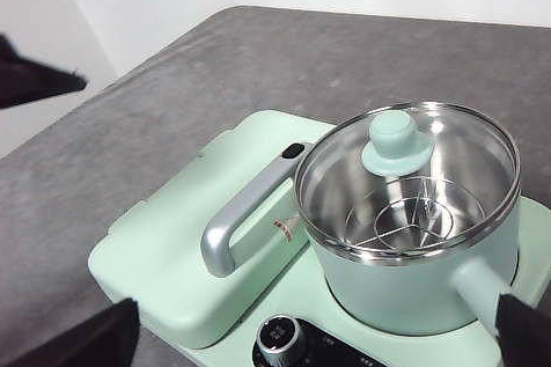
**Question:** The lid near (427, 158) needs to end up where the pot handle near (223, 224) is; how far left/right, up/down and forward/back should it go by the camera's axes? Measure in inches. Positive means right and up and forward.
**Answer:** -5.7, -1.9, 2.3

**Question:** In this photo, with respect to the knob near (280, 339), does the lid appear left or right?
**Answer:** right

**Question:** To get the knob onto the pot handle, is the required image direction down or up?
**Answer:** up

